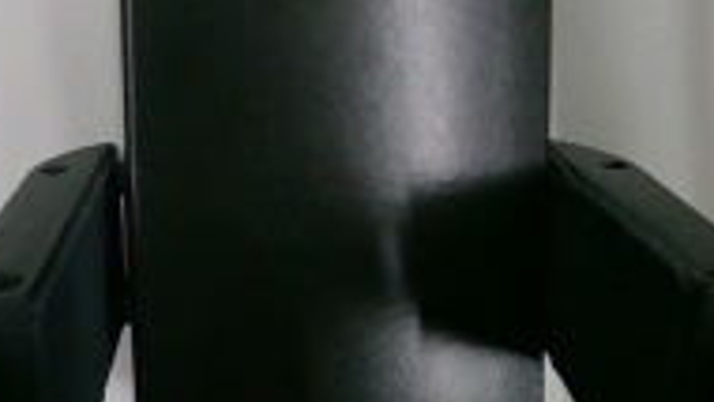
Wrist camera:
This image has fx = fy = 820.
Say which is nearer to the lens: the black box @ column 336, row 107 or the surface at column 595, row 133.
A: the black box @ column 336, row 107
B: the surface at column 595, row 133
A: the black box @ column 336, row 107
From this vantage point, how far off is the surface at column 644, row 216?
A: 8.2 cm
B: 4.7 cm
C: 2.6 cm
A: 8.2 cm
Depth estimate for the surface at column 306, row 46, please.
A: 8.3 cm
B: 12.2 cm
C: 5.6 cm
A: 8.3 cm
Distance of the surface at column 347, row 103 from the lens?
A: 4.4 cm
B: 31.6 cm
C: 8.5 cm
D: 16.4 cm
C: 8.5 cm
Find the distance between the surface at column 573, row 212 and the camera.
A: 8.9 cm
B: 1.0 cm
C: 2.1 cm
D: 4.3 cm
A: 8.9 cm
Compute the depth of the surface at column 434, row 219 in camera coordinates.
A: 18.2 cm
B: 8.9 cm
B: 8.9 cm
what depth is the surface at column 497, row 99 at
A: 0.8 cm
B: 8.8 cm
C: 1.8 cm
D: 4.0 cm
B: 8.8 cm
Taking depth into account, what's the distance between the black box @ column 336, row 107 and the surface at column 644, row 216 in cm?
3.2 cm
